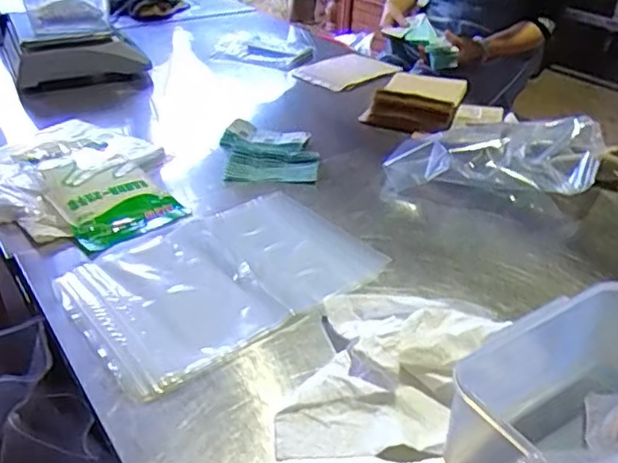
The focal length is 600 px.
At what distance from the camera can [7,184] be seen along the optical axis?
2.696 feet

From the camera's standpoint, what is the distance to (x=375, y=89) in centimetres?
118.7

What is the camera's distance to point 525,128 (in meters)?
0.96

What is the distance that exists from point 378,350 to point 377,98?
0.68 m

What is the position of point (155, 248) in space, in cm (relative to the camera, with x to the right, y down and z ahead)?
(-20.2, 2.3, 78.5)

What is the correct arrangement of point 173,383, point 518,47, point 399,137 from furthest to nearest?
point 518,47 → point 399,137 → point 173,383

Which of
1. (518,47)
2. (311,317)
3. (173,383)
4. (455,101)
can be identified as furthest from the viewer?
(518,47)

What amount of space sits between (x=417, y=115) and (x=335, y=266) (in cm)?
55.6

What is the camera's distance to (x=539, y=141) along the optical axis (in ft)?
3.08

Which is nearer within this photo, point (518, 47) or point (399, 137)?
point (399, 137)

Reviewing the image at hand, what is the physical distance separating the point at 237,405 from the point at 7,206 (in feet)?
1.46

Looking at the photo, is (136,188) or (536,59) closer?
(136,188)

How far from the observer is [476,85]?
1.85 meters

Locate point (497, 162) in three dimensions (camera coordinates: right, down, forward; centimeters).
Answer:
(30.5, -11.1, 96.6)

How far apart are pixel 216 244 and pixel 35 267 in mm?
228

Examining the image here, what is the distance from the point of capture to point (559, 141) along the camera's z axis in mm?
922

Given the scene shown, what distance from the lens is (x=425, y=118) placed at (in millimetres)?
1232

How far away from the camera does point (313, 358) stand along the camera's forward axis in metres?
0.66

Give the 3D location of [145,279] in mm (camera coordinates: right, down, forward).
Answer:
(-202, 59, 738)

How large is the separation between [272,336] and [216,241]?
18.3 centimetres

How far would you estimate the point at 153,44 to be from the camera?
1.68m

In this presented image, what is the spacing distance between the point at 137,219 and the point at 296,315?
28.2 cm
